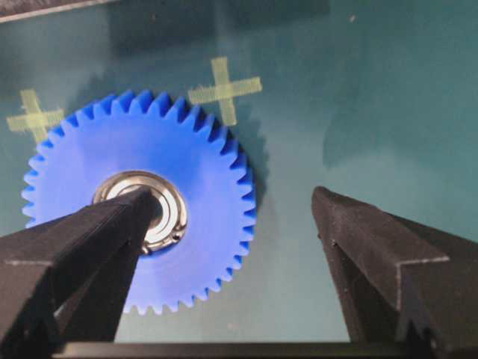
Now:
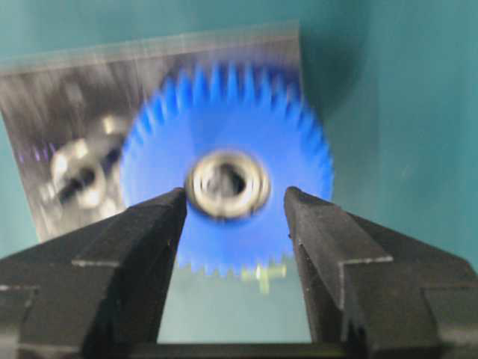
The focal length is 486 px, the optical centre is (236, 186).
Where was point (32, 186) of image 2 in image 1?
out of view
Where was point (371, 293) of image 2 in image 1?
on the gripper
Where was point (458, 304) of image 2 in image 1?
on the gripper
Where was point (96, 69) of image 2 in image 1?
out of view
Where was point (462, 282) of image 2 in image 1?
on the gripper
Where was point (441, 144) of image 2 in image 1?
out of view
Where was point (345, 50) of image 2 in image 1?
out of view
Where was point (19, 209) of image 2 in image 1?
out of view
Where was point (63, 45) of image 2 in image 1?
out of view
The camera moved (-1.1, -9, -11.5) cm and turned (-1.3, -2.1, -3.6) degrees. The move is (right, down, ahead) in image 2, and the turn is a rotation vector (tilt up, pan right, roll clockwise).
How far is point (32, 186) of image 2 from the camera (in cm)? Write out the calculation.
Match in image 1: out of view, so can't triangulate
Depth ≈ 25.8 cm
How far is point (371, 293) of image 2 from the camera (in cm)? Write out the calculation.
Match in image 1: it moves with the camera, so can't triangulate
Depth ≈ 8.1 cm
